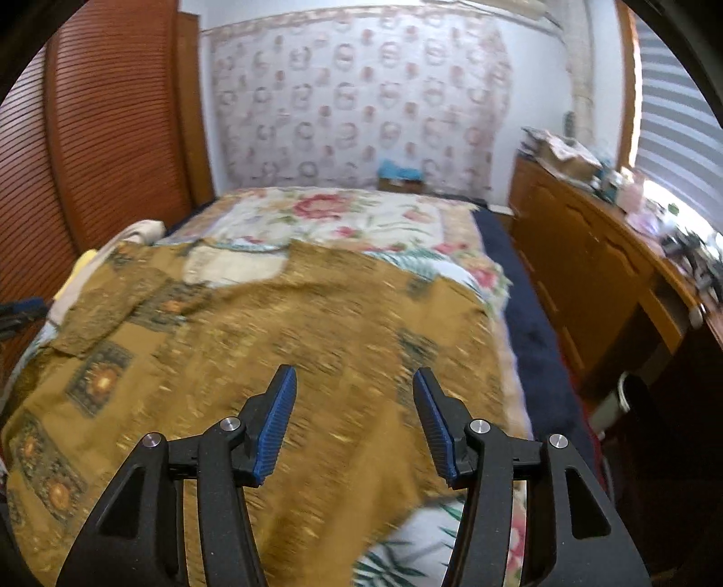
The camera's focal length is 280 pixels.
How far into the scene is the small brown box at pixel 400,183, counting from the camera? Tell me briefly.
Measured from the camera, the small brown box at pixel 400,183 is 174.5 cm away.
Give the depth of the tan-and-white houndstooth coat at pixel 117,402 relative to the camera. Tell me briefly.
I don't see any tan-and-white houndstooth coat in this image.
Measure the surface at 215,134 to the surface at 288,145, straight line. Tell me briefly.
The real-world distance between the surface at 215,134 and the surface at 288,145 is approximately 67.9 cm.
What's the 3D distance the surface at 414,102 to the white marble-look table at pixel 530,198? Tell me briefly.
The camera can't see the white marble-look table from here.
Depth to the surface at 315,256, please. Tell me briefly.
The surface at 315,256 lies at roughly 35.4 cm from the camera.
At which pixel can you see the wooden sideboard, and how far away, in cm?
588,262, 91.8 cm
